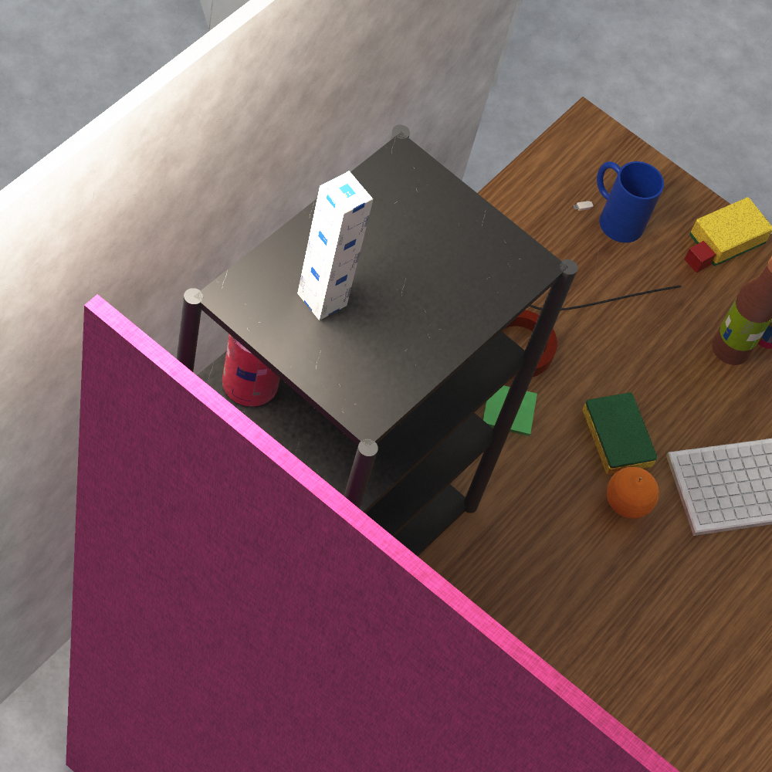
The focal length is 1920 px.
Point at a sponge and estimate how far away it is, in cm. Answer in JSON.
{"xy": [619, 432], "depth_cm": 274.0}
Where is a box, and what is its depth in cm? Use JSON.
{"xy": [334, 245], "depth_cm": 196.9}
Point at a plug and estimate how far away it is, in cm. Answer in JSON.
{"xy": [583, 205], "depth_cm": 297.0}
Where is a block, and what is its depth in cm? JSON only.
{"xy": [699, 256], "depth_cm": 292.3}
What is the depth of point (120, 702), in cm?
281.3
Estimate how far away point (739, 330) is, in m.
2.794
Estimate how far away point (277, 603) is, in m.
2.206
